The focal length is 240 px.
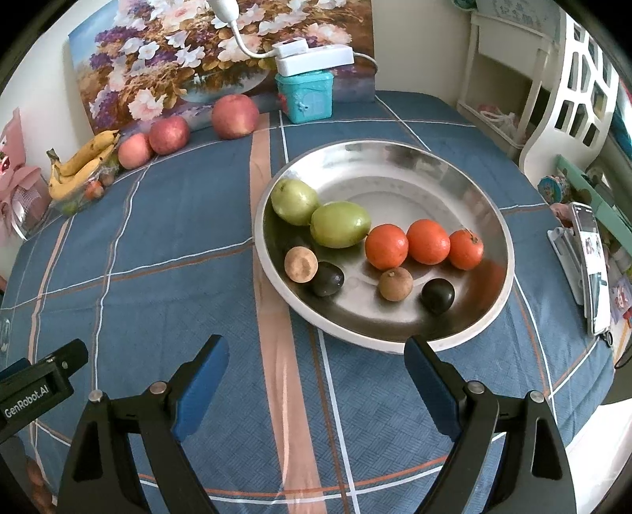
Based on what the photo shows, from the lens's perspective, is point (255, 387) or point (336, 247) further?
point (336, 247)

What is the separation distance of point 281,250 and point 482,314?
165 millimetres

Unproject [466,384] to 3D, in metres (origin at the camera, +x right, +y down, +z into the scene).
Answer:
(0.053, 0.040, 0.066)

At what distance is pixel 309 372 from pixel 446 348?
0.096 meters

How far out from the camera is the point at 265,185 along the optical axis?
0.840 feet

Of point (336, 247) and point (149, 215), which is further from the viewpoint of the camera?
point (149, 215)

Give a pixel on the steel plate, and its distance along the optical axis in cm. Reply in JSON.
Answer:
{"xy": [466, 189], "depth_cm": 21.5}

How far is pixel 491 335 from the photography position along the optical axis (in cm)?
16.1

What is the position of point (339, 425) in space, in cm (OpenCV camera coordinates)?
(1.6, 10.6, 14.1)

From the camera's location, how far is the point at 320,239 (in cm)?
19.4

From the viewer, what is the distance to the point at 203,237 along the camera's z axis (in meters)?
0.229

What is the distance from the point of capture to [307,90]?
291 mm

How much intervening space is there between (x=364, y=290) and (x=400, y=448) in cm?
12.8

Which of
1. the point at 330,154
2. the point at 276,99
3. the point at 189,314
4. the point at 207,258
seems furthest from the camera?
the point at 276,99

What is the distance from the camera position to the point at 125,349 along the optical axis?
0.561 ft

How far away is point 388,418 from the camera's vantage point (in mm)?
141

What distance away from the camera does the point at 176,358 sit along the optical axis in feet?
0.553

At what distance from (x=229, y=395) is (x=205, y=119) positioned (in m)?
0.458
